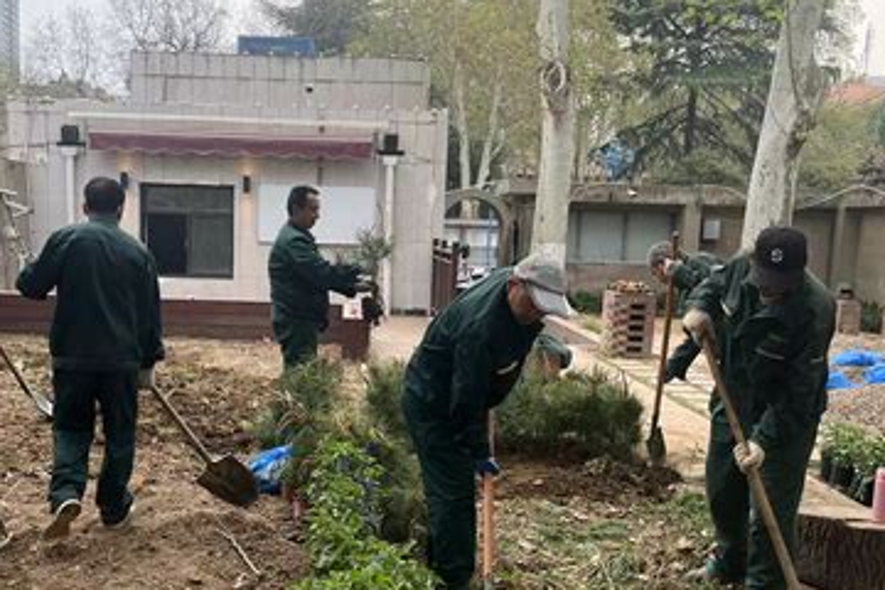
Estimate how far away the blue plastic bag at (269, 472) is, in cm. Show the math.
Edges: (273, 446), (273, 494)
Physical size ≈ 28.0 cm
Apparent size = 494 - 446 = 48 px
Focal length ≈ 930 px
Depth = focal length · physical size / apparent size = 930 · 28.0 / 48 = 542.5 cm
